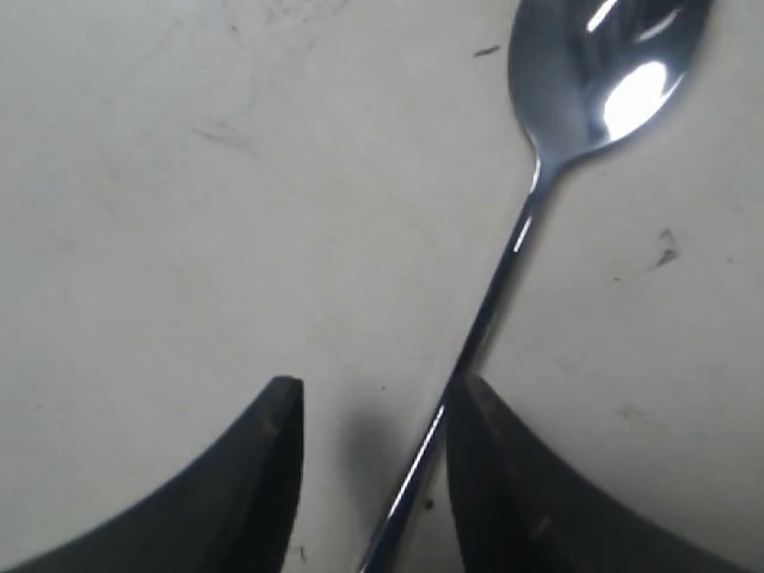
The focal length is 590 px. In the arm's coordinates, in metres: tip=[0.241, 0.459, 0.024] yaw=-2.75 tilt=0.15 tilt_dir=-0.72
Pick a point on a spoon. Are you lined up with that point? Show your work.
Spoon: at (597, 84)
Going straight down, the gripper lands at: (381, 393)
Gap right in the image ≈ 0.042 m
Gap up in the image ≈ 0.067 m
Image right, in the arm's axes = (cos(yaw), sin(yaw)) = (cos(-2.75), sin(-2.75)) = (-0.924, -0.382)
Image up, in the arm's axes = (-sin(yaw), cos(yaw)) = (0.382, -0.924)
Move = gap right * image right + gap up * image up = 0.042 * (-0.924, -0.382) + 0.067 * (0.382, -0.924) = (-0.013, -0.078) m
Target = tip + move = (0.241, 0.459) + (-0.013, -0.078) = (0.228, 0.381) m
Length of the move = sqrt((-0.013)^2 + (-0.078)^2) = 0.079 m
Lined up (within 0.02 m)? 0.079 >= 0.02, so no
